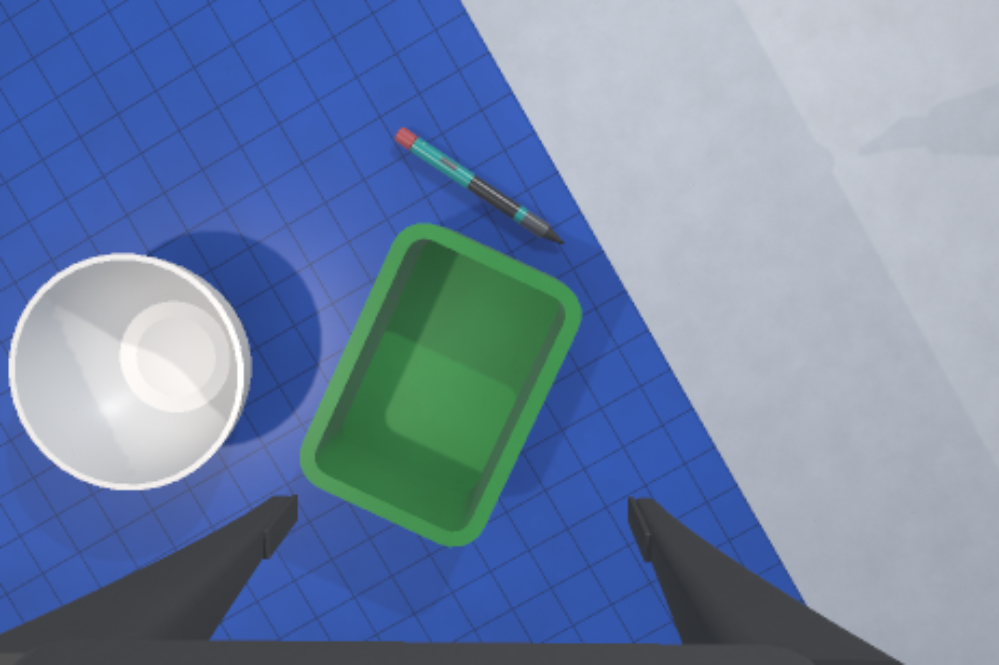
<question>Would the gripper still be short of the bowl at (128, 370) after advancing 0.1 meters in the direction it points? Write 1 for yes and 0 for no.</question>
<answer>1</answer>
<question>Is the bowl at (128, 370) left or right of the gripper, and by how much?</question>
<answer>Roughly 20.3 centimeters to the left.</answer>
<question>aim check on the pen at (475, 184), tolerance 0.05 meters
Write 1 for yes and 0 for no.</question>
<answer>0</answer>
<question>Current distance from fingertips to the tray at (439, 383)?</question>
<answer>About 19.1 centimeters.</answer>
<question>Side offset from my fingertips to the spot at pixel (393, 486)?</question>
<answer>4.9 centimeters to the left, roughly.</answer>
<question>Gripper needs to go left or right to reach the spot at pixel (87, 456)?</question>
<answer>Easy: left.</answer>
